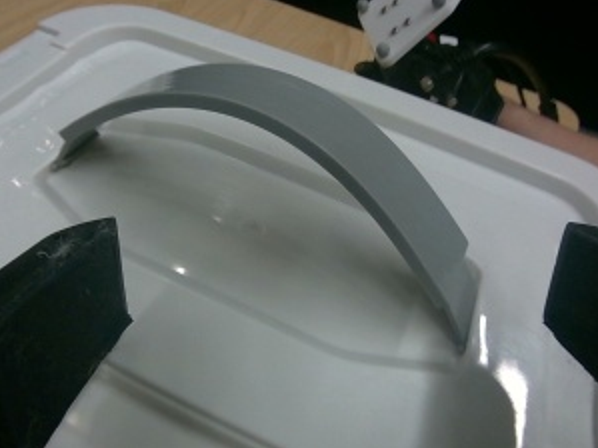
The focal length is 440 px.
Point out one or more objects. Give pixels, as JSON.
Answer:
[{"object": "flat grey handle", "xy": [321, 131]}]

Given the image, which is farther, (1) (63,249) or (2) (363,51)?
(2) (363,51)

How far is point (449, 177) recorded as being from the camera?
0.17 meters

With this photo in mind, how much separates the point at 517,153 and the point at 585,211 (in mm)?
33

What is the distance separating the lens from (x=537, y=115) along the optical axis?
0.28m

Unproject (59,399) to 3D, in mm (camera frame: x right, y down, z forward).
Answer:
(-37, 27, 67)

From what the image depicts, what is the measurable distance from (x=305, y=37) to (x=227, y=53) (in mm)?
281

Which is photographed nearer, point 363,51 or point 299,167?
point 299,167

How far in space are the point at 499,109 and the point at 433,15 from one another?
0.217ft

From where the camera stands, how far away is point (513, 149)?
6.95 inches

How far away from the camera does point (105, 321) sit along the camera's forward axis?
0.255 ft

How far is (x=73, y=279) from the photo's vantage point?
6.9cm

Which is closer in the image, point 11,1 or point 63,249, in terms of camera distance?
point 63,249

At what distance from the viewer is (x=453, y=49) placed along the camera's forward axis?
0.22 meters

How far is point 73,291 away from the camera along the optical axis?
0.07 metres

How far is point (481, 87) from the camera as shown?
231 mm

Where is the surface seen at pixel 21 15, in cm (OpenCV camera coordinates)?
(-26.7, -20.1, 40.9)

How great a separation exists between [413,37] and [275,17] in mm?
290
